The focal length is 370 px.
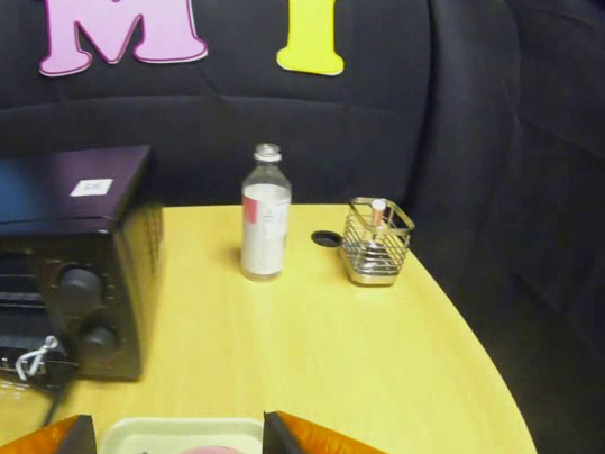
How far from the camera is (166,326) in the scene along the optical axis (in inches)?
15.13

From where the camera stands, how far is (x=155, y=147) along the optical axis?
0.742 meters

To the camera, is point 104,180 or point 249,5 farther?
point 249,5

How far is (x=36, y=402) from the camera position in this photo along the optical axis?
245 millimetres

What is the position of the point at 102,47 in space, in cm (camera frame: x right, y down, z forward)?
(-36.6, -45.2, 60.5)

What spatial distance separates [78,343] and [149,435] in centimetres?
11.6

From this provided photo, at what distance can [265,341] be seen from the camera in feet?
1.274

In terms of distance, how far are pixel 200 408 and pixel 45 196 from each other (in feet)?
0.868

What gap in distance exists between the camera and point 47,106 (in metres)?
0.610

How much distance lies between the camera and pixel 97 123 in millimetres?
671

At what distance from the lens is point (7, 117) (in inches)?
22.78

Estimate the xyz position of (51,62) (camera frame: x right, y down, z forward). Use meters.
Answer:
(-0.476, -0.430, 0.572)

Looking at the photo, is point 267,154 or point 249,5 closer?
point 267,154

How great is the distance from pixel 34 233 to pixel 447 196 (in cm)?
97.3

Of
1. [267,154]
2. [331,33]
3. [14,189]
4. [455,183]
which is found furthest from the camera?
[455,183]

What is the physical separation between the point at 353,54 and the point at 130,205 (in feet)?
2.464

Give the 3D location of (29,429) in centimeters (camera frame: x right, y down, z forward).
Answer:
(-23.2, 21.3, 21.5)

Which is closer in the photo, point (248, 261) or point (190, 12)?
point (248, 261)

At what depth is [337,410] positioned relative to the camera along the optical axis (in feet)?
1.024

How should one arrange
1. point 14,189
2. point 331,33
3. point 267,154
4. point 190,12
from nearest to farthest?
point 14,189 → point 267,154 → point 190,12 → point 331,33

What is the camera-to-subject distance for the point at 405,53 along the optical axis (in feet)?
2.774

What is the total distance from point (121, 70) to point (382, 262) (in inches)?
25.56

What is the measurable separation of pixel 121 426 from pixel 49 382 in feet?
0.300
